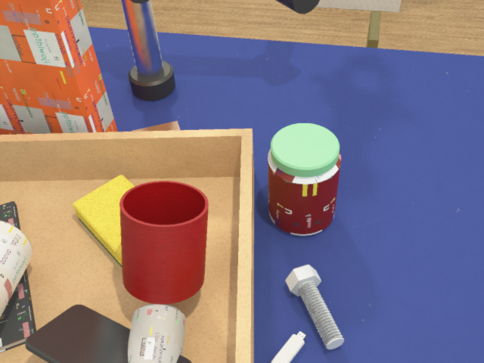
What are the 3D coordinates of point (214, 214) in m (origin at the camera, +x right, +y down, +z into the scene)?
(-0.034, 0.041, 0.660)

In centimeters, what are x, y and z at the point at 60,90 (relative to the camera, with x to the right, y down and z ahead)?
(-22.1, -11.1, 64.6)

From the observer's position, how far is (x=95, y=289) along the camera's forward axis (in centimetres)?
59.3

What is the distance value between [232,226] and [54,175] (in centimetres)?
25.4

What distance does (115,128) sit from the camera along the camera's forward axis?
742 millimetres

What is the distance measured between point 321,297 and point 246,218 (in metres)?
0.114

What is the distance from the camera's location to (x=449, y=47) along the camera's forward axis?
7.792 feet

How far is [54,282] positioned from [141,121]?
28.8cm

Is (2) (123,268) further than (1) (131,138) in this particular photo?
No

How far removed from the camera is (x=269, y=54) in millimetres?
902

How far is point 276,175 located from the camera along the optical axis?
576mm

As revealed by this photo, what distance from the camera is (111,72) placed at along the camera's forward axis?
2.911 ft

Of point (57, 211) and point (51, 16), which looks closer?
point (51, 16)

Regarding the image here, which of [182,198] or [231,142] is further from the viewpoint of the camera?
[231,142]

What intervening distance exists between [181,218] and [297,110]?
0.311 meters

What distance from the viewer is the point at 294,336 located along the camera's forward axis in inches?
21.23

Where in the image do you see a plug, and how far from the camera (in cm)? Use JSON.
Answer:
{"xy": [290, 349], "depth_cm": 53.0}

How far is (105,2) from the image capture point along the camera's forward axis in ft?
9.223

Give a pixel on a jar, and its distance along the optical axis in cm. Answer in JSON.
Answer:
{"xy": [303, 178], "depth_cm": 56.3}
